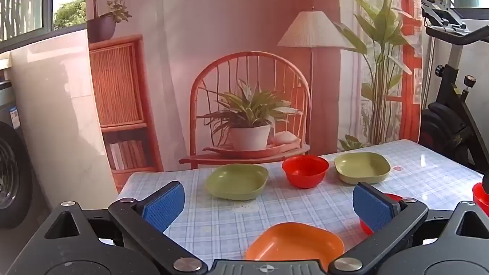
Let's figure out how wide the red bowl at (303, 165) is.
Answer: 4.1 in
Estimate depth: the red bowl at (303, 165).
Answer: 27.6 in
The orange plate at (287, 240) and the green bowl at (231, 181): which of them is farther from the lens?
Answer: the green bowl
